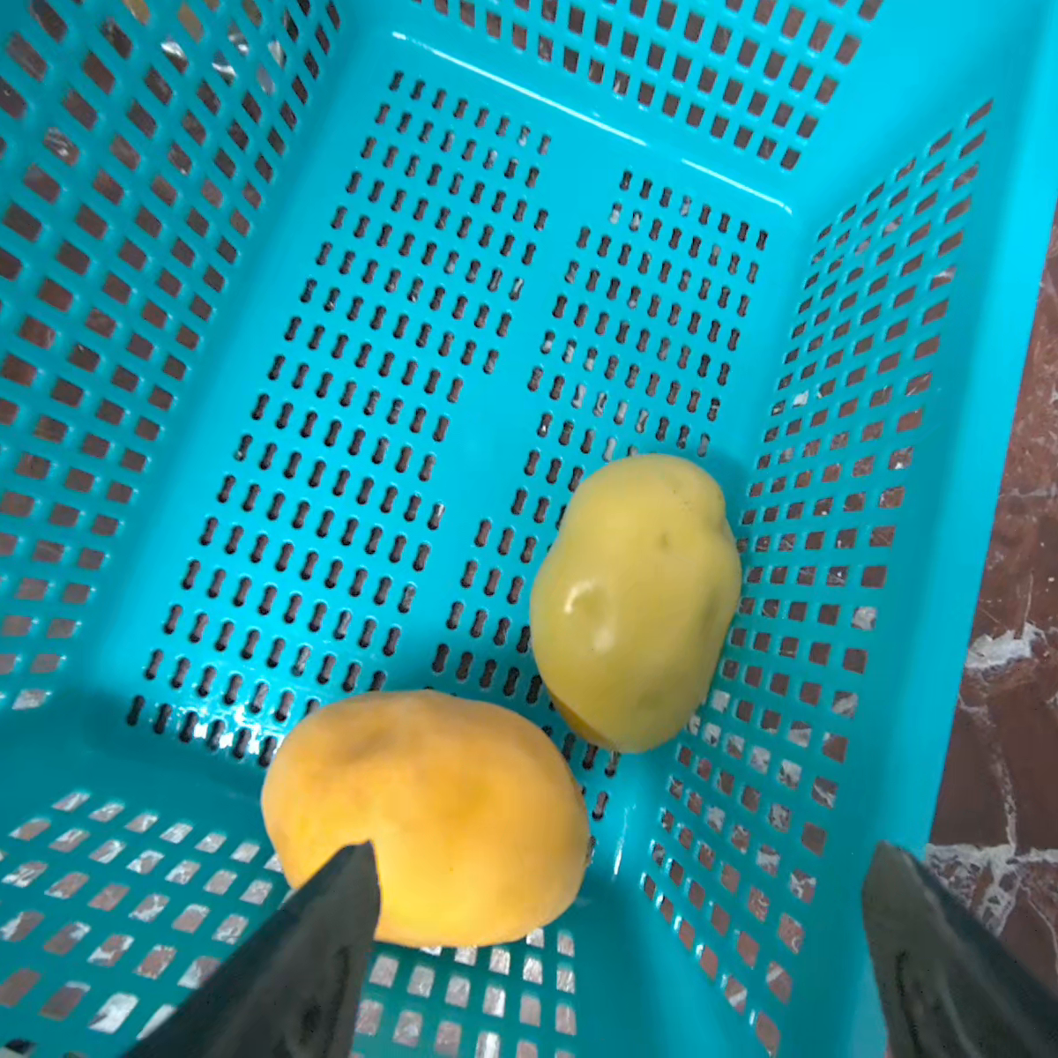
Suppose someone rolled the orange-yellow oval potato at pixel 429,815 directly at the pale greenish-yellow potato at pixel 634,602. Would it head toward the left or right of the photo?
Right
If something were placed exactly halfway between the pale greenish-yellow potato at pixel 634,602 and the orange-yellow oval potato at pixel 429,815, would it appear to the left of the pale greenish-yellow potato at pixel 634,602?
Yes
